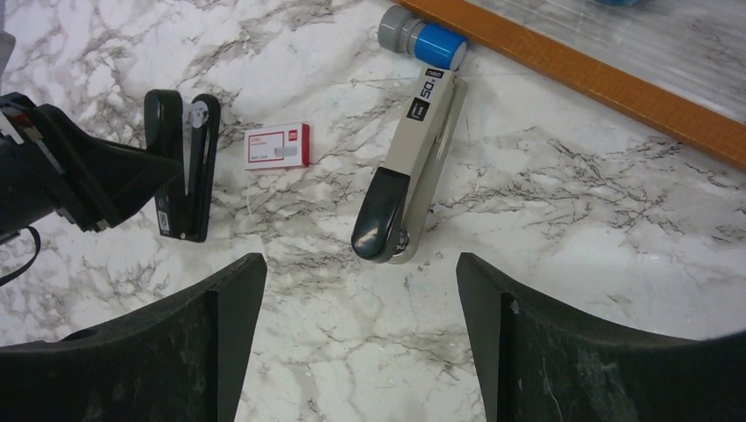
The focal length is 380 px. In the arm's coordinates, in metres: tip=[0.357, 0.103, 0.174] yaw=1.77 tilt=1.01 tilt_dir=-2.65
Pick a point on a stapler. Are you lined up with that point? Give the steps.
Stapler: at (390, 224)
Going straight down, the gripper lands at: (458, 250)
Gap right in the image: about -0.031 m
Gap up in the image: about 0.019 m
Image right, in the arm's axes = (cos(yaw), sin(yaw)) = (cos(1.77), sin(1.77)) = (-0.198, 0.980)
Image up, in the arm's axes = (-sin(yaw), cos(yaw)) = (-0.980, -0.198)
Move = gap right * image right + gap up * image up = -0.031 * (-0.198, 0.980) + 0.019 * (-0.980, -0.198) = (-0.012, -0.034) m
New position = tip + move = (0.357, 0.103) + (-0.012, -0.034) = (0.345, 0.069) m
Distance to move = sqrt((-0.012)^2 + (-0.034)^2) = 0.036 m
Lined up (within 0.02 m)? 0.036 >= 0.02, so no
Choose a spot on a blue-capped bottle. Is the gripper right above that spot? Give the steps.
Blue-capped bottle: at (423, 40)
Going straight down, the gripper lands at: (458, 250)
Gap right in the image: about -0.013 m
Gap up in the image: about 0.155 m
Image right, in the arm's axes = (cos(yaw), sin(yaw)) = (cos(1.77), sin(1.77)) = (-0.198, 0.980)
Image up, in the arm's axes = (-sin(yaw), cos(yaw)) = (-0.980, -0.198)
Move = gap right * image right + gap up * image up = -0.013 * (-0.198, 0.980) + 0.155 * (-0.980, -0.198) = (-0.149, -0.043) m
New position = tip + move = (0.357, 0.103) + (-0.149, -0.043) = (0.208, 0.060) m
Distance to move = sqrt((-0.149)^2 + (-0.043)^2) = 0.155 m
Lined up (within 0.02 m)? 0.155 >= 0.02, so no
